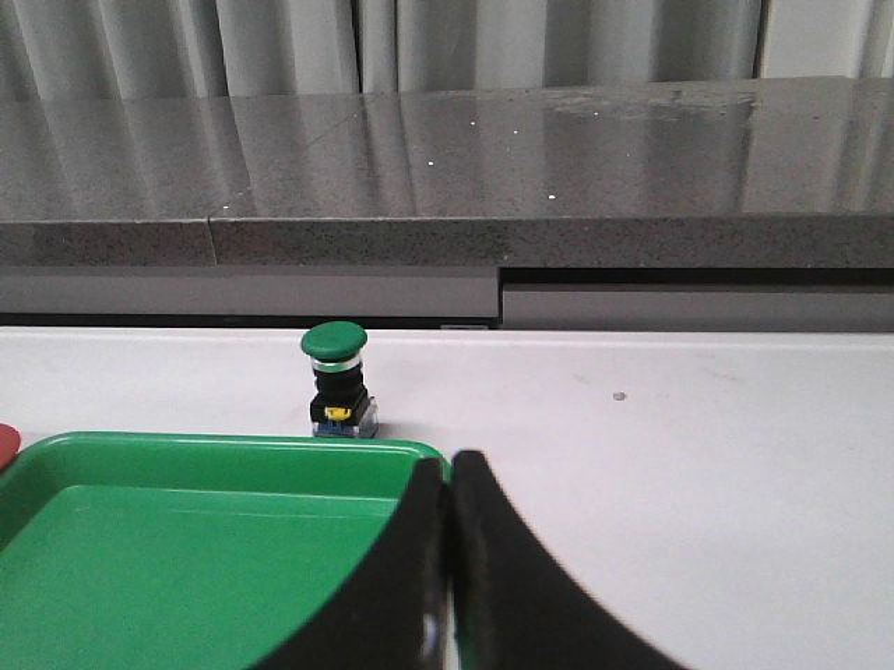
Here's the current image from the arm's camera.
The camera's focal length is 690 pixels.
Sharing only one half of the picture, right or left, which half would mostly show the green tray seen at (157, 550)?
Answer: left
If you cut the picture in two and binned the half with the part of the green tray seen at (157, 550), which half, left or right, did you bin?
Answer: left
In the camera's view, shifting the gripper which way, left or right, would narrow the sideways gap to the green button seen at (333, 341)?
Answer: left
